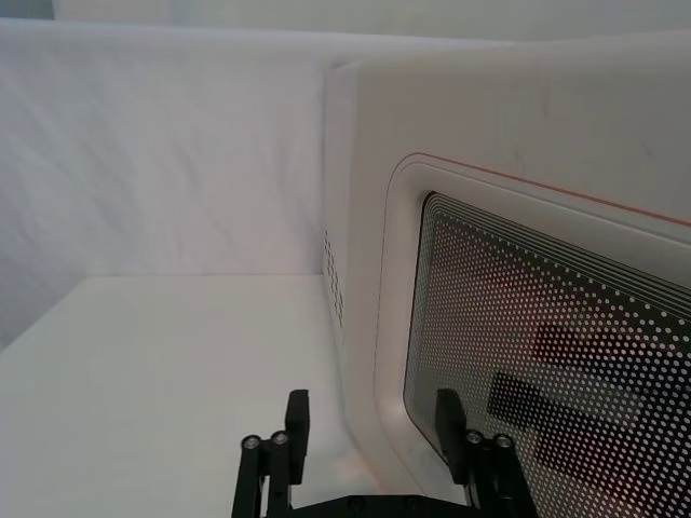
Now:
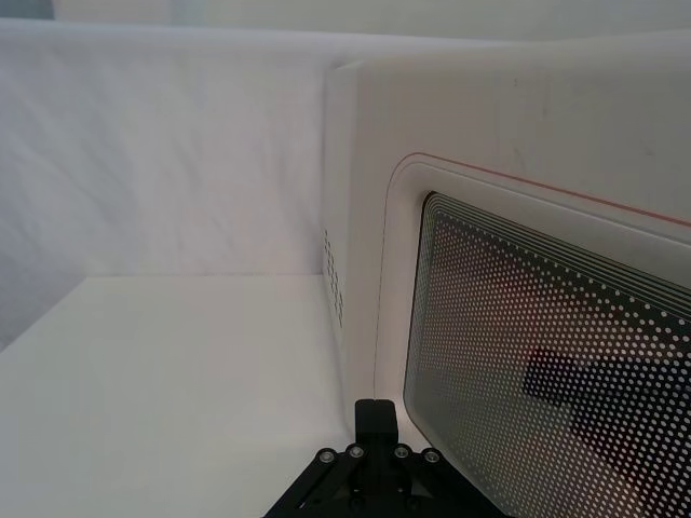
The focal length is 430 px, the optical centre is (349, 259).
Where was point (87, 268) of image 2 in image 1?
[88, 268]
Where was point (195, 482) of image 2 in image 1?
[195, 485]
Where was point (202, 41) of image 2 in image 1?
[202, 41]
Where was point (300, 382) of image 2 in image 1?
[300, 384]
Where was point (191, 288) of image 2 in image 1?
[191, 289]
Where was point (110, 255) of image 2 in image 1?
[110, 255]
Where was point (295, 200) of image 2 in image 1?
[295, 200]
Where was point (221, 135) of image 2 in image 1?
[222, 135]
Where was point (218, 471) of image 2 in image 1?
[218, 473]
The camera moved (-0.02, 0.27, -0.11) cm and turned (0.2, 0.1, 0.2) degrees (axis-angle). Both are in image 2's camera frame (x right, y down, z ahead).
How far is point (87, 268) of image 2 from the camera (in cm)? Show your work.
In image 1: (88, 268)
Lens distortion: small
Corrected for the turn = (88, 268) rotated by (-0.2, -0.1, -0.2) degrees = (87, 270)
Parallax in y = 270 - 268 = 2 px, too small to triangulate
Depth by eye: about 55.5 cm
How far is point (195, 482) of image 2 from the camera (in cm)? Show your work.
In image 1: (195, 485)
Lens distortion: small
Corrected for the turn = (195, 485) rotated by (-0.2, -0.1, -0.2) degrees = (195, 488)
Parallax in y = 488 - 482 = 6 px, too small to triangulate
Depth by eye: about 28.7 cm
